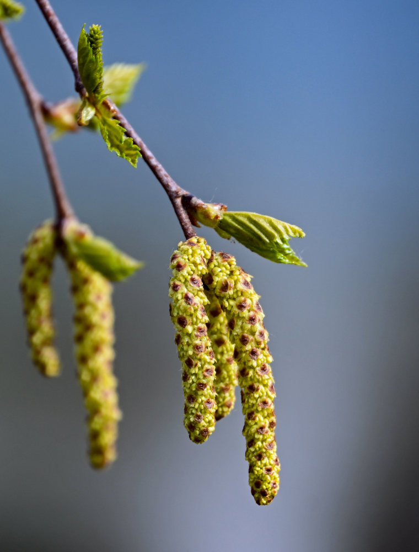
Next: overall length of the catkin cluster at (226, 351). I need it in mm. Somewhere around 34 mm.
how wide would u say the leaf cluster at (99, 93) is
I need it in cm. Probably around 0.7 cm.
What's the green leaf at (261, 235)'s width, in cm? Something like 0.5 cm.
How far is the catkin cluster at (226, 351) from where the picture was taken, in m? About 0.105 m from the camera.
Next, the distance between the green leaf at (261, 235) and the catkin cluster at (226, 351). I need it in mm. 17 mm
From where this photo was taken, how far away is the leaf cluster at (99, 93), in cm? Estimated at 9.6 cm.
